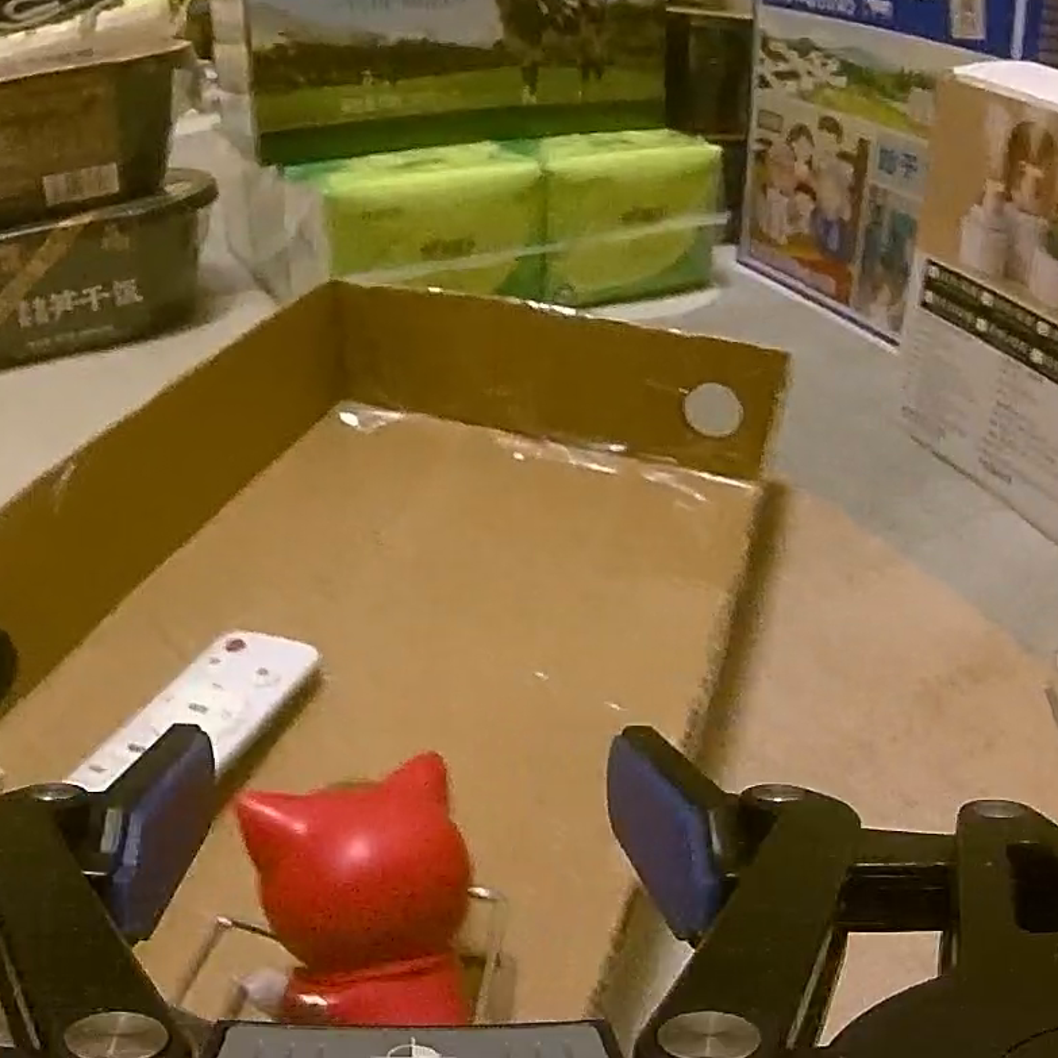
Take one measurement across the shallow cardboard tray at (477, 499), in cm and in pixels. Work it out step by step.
Real span ≈ 22.3 cm
Edge pixels: (92, 442), (715, 714)
Apparent span = √((715 - 92)² + (714 - 442)²) = 680 px
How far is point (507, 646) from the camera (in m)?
0.336
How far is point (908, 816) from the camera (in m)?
0.264
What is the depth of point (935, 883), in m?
0.080
